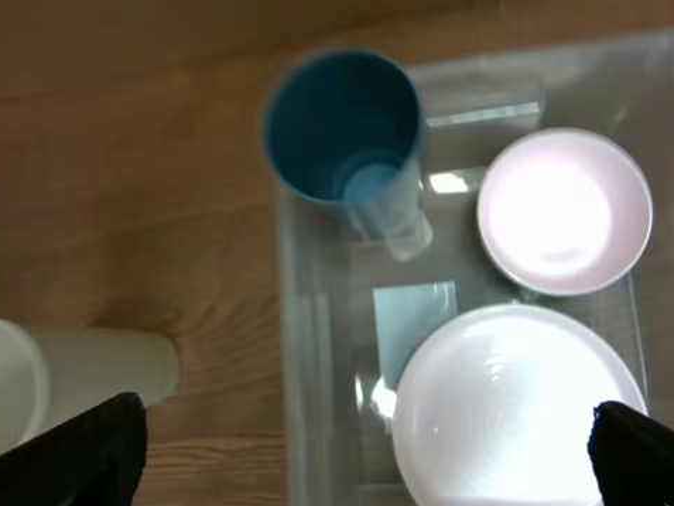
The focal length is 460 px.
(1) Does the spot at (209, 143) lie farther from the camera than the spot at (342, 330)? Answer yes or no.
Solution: yes
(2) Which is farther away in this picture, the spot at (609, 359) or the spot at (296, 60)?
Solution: the spot at (296, 60)
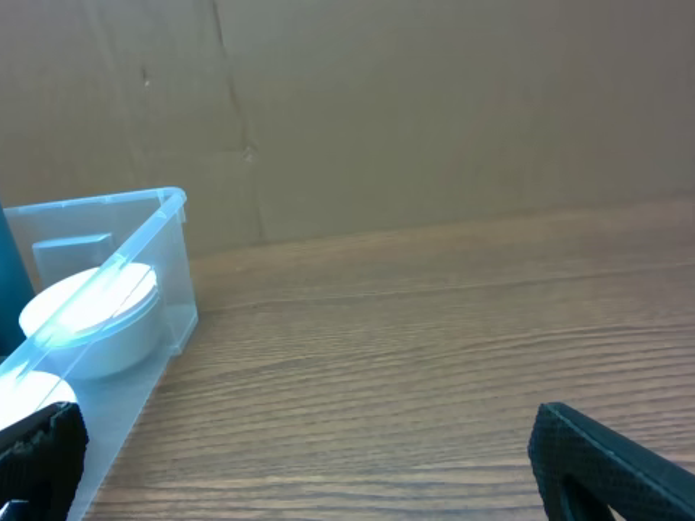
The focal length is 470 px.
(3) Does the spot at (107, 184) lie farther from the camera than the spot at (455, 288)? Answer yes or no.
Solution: yes
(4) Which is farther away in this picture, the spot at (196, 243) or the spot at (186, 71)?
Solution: the spot at (196, 243)
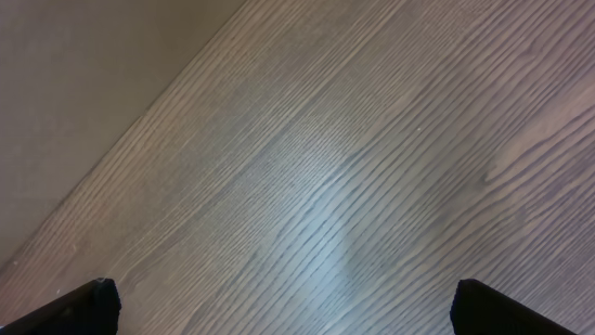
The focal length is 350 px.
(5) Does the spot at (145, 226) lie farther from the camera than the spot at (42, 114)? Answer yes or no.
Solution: yes
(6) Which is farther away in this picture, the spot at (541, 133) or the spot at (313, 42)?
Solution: the spot at (313, 42)
